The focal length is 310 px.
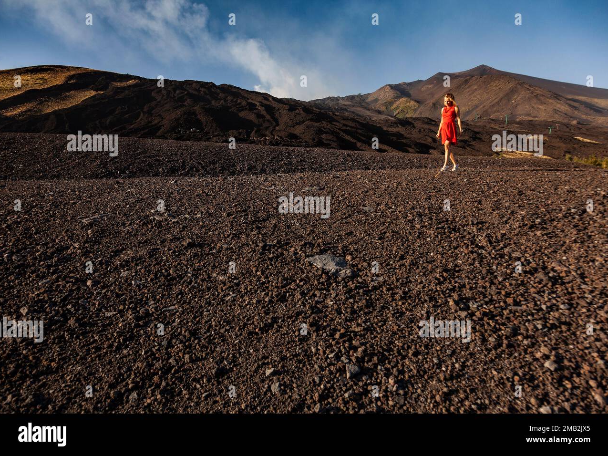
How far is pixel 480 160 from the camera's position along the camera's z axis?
11198 millimetres

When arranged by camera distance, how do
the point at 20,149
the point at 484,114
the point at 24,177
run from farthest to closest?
the point at 484,114 > the point at 20,149 > the point at 24,177

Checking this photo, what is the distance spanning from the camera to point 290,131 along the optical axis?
2378cm

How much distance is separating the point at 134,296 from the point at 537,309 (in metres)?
3.79

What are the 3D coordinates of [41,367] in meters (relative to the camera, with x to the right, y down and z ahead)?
(-2.03, 1.07, 2.41)

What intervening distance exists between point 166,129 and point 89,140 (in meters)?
12.2

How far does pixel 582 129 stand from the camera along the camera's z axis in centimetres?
3969

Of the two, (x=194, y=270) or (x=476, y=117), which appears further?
(x=476, y=117)

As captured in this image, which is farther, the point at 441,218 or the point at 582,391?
the point at 441,218

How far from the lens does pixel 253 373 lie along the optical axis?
2.32 meters

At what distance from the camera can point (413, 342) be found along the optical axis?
254 cm

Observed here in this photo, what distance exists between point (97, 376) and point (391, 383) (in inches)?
85.2

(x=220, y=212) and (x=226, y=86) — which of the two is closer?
(x=220, y=212)

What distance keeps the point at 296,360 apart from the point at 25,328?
243 cm

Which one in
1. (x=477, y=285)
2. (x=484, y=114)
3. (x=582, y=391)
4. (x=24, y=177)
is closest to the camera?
(x=582, y=391)

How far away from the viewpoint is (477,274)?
10.8 ft

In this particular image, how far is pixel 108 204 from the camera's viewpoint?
214 inches

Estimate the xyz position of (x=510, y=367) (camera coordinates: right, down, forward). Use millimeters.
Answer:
(1493, 1012, 2249)

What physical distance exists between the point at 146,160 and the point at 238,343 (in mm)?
8504

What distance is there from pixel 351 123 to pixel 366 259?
28.0m

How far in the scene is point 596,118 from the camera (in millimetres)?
60201

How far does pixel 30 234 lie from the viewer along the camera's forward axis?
4.28m

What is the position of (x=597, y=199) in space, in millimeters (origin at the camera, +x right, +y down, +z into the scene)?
(4153, -408, 4403)
